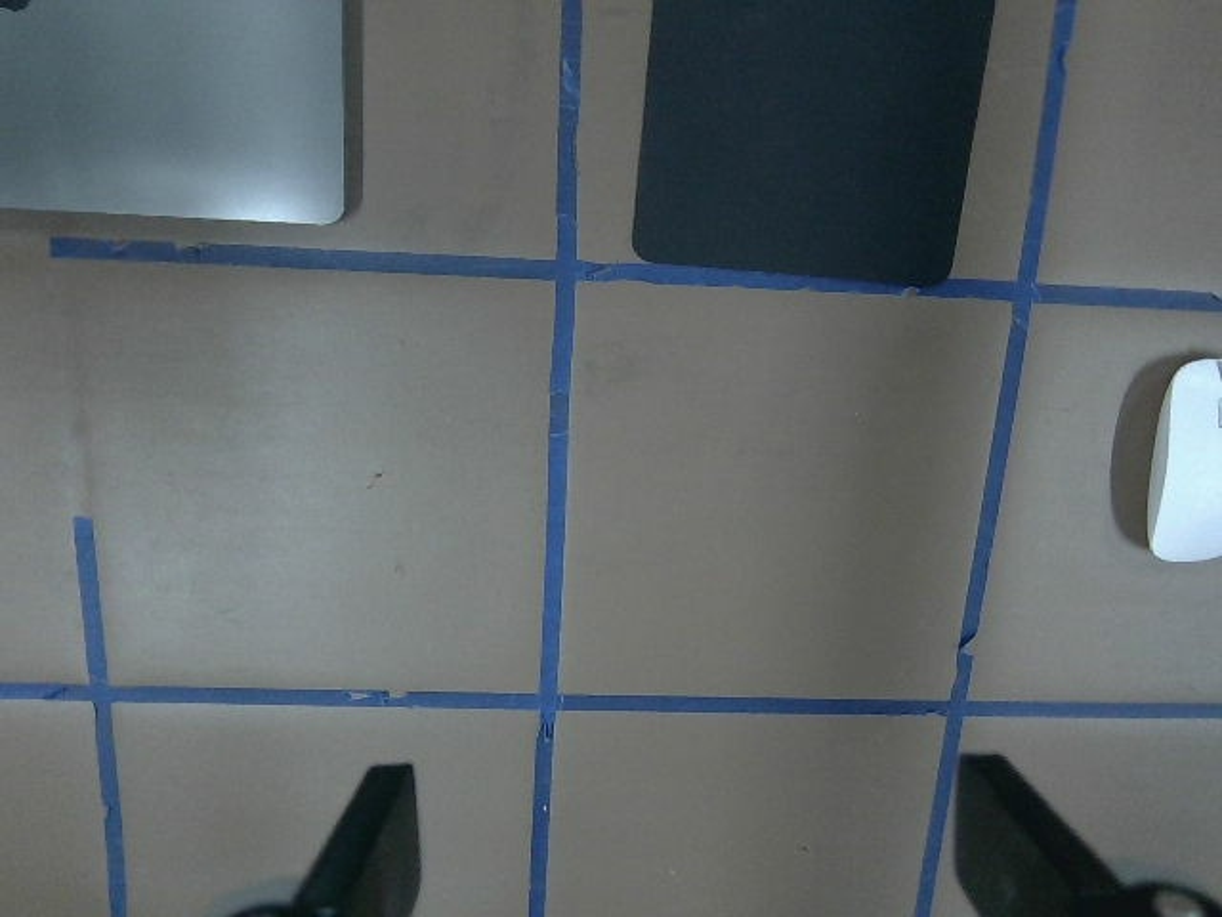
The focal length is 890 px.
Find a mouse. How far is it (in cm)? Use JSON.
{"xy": [1188, 461], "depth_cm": 46.7}
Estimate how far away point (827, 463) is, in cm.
48.0
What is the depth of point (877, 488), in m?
0.48
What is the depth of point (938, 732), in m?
0.52
